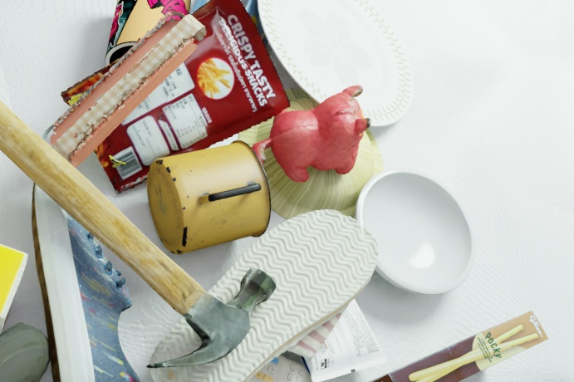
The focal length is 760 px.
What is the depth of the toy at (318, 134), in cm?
79.1
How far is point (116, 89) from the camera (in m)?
0.683
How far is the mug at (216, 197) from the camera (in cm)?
74.7
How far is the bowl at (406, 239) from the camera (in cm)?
85.1
